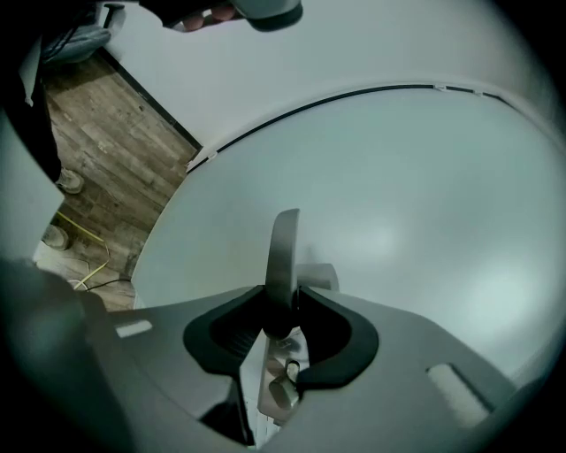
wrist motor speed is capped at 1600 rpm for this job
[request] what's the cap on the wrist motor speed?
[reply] 1600 rpm
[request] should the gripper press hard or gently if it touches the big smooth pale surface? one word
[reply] gently
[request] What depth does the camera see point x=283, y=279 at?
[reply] Approximately 3.4 inches
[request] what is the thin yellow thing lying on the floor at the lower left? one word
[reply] cable
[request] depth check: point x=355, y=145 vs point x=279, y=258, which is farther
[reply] Point x=355, y=145
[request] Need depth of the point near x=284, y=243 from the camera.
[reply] Approximately 3.8 inches
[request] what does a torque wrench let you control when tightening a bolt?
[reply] how much torque is applied
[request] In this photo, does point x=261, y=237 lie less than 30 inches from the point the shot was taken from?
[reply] Yep
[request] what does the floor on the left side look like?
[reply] it looks like brownish-grey wood planks.
